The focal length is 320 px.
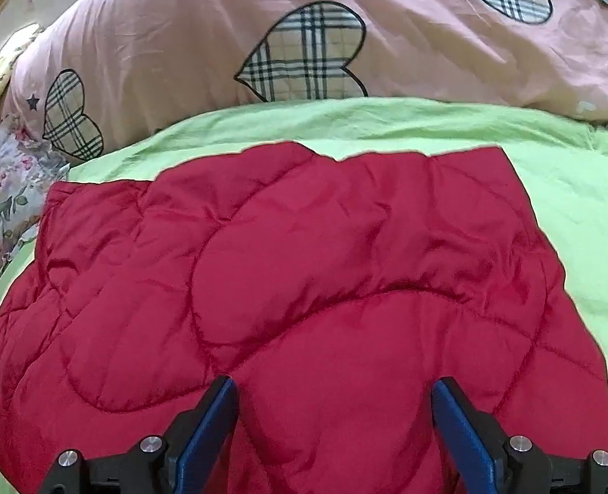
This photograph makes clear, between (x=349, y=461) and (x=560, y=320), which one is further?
(x=560, y=320)

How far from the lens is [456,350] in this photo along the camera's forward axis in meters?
0.110

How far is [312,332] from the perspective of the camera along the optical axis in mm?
124

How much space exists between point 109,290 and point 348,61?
39.8 cm

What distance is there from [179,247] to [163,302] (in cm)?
4.1

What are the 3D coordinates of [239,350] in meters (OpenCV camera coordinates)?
(-0.027, 0.042, 0.124)

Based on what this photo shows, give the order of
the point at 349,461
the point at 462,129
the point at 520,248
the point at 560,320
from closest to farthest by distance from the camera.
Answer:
the point at 349,461 < the point at 560,320 < the point at 520,248 < the point at 462,129

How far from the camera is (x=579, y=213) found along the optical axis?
0.236 m

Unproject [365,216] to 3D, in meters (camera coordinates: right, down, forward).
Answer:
(0.031, -0.016, 0.157)

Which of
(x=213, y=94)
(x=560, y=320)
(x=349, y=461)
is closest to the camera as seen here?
(x=349, y=461)

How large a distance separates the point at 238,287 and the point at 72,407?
11.2 centimetres

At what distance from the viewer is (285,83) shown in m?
0.420

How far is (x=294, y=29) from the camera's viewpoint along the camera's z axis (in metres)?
0.358

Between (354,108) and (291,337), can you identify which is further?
(354,108)

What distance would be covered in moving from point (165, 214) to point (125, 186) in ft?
0.315

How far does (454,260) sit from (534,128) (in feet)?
1.198

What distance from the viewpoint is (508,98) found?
0.357 meters

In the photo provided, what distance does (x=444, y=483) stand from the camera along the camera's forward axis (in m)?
0.075

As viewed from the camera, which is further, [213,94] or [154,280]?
[213,94]

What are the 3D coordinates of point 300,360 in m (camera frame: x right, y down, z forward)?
(-0.002, 0.043, 0.116)

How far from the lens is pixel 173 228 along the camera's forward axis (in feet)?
0.636

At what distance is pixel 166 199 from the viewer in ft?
0.716

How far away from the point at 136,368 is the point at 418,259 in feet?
0.461
